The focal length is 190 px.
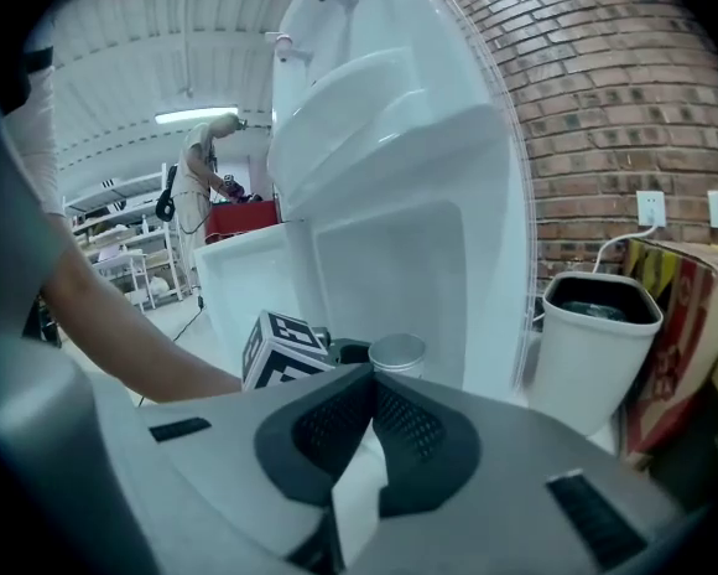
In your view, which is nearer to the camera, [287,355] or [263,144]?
[287,355]

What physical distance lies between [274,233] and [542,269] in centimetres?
69.3

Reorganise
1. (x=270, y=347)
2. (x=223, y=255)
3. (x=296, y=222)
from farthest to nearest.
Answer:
(x=223, y=255) > (x=296, y=222) > (x=270, y=347)

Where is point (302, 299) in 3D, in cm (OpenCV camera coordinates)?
(-9.8, 2.1, 31.9)

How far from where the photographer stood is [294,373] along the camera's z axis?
153mm

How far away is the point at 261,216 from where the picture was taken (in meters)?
1.168

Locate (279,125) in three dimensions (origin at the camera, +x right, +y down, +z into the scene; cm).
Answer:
(-12.8, -24.5, 21.9)

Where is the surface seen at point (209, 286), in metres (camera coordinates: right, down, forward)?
(-0.331, 0.002, 0.358)

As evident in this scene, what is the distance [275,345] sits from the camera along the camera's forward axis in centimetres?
14.6

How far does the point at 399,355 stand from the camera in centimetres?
23.7

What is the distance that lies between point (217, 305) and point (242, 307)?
0.072 m

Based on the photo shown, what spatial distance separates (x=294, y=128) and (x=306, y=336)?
27.4 cm

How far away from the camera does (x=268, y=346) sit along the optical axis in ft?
0.475

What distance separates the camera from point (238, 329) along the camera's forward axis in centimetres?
38.3

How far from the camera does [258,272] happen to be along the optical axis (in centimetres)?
33.6

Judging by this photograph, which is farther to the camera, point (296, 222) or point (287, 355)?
point (296, 222)

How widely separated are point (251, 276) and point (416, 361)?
0.326 meters

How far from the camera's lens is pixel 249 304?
0.359 meters

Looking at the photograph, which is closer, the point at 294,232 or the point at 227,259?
the point at 294,232

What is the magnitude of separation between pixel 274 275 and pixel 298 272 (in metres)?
0.060

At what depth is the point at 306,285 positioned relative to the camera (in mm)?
315

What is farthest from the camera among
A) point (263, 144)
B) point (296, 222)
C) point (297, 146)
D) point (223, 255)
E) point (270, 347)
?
point (263, 144)

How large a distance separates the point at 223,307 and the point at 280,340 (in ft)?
1.052
